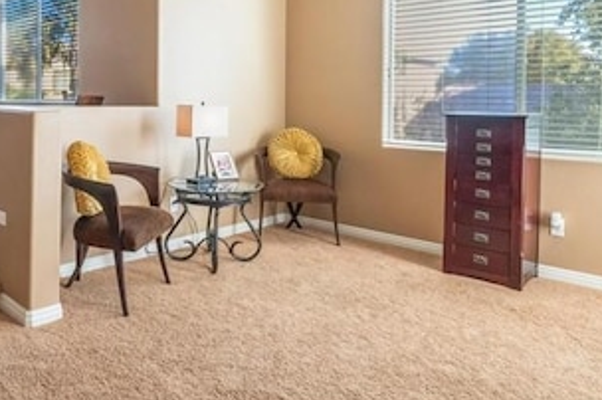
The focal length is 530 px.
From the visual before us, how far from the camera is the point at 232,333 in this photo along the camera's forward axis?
2879 millimetres

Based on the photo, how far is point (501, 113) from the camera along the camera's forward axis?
4.07 metres

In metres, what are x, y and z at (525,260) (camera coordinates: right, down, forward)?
(1.43, 0.36, 4.09)

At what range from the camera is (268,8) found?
4.84 metres

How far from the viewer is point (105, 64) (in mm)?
4268

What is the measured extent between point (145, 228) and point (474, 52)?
284 cm

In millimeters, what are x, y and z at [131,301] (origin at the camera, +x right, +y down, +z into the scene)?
(-1023, 603, 3137)

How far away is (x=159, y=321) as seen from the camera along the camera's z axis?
2.92 metres

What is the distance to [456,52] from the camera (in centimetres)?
437

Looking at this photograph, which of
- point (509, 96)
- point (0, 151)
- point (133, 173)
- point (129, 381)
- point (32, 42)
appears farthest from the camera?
point (32, 42)

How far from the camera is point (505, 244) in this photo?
3895 millimetres

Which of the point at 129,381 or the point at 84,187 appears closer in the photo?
the point at 129,381

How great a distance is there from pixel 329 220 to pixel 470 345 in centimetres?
226

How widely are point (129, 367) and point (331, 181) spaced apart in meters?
2.87

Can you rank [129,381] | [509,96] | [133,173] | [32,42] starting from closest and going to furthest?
[129,381] < [133,173] < [509,96] < [32,42]

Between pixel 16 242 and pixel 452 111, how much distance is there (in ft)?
11.0

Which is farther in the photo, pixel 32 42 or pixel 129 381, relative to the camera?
pixel 32 42

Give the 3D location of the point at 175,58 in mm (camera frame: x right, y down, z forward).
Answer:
(-1007, -1128, 4013)

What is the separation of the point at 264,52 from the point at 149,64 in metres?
1.29

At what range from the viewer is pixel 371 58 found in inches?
183

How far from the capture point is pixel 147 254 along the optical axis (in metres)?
4.04

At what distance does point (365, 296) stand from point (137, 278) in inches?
57.7

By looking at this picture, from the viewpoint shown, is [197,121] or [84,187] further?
[197,121]
